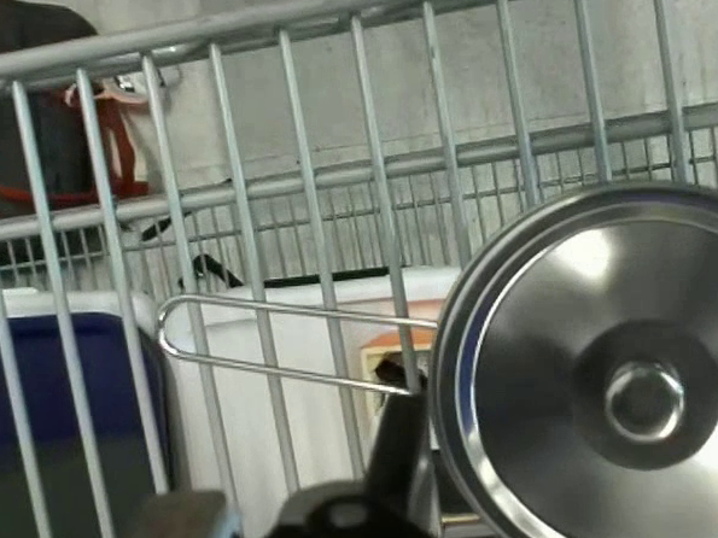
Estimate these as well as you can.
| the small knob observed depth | 213 mm |
